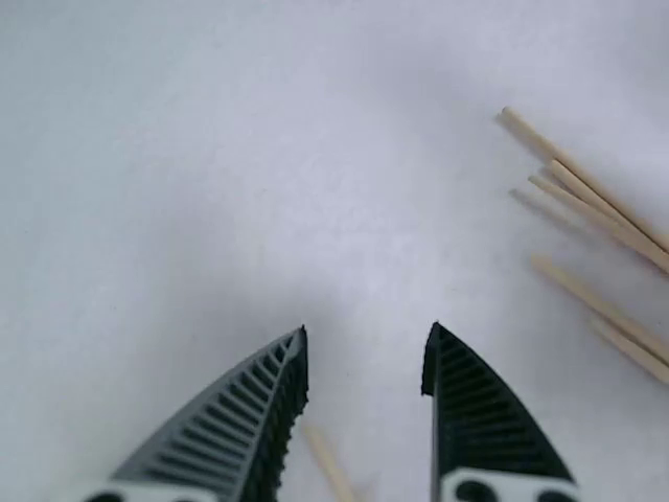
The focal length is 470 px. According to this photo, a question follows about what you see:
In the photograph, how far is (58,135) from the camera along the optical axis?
280 millimetres

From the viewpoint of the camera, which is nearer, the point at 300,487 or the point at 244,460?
the point at 244,460

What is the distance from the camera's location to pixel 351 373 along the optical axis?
0.194m

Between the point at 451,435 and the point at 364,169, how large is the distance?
16.5 centimetres

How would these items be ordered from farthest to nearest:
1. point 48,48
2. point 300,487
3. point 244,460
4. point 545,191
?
point 48,48, point 545,191, point 300,487, point 244,460

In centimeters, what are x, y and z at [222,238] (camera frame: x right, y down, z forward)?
(-5.5, -0.6, 23.1)

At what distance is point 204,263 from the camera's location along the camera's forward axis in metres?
0.227

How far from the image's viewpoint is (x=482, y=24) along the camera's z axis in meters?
0.271

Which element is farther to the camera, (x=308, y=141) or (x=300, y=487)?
(x=308, y=141)

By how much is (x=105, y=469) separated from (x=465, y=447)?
6.47 inches

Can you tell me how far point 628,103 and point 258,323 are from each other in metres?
0.209

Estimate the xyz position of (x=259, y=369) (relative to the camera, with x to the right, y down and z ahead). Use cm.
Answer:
(-1.7, 2.7, 10.7)

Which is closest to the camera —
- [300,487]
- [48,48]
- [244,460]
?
[244,460]

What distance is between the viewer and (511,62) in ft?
0.839

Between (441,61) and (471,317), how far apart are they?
149 mm

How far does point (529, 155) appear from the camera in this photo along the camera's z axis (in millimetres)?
228

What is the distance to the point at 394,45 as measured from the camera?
27.4 centimetres

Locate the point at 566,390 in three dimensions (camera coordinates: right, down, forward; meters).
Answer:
(0.088, 0.053, 0.180)

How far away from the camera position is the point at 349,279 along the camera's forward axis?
0.696 feet

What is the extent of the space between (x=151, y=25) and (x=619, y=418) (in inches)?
13.32

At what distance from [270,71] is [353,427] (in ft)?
0.665

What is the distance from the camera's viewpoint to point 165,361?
0.208 m

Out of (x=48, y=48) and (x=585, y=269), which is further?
(x=48, y=48)
